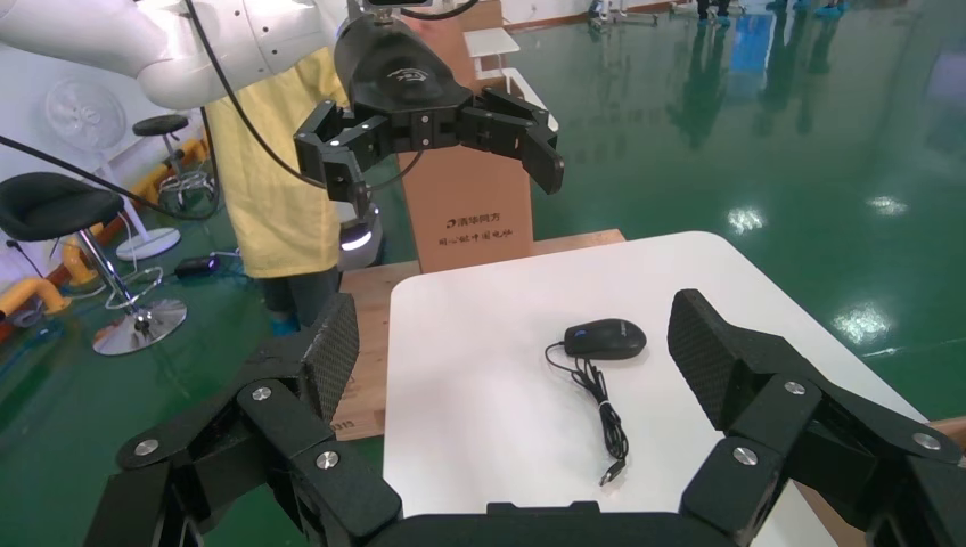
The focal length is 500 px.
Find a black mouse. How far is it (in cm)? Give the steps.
Location: (608, 339)
Endpoints: (564, 339), (646, 339)
Apparent size = 646 − 564 = 82 px
Physical size ≈ 8.9 cm
Depth = focal length × physical size / apparent size = 500 × 8.9 / 82 = 54.3 cm
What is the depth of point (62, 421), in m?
1.488
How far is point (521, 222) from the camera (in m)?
1.251
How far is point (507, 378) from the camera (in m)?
0.542
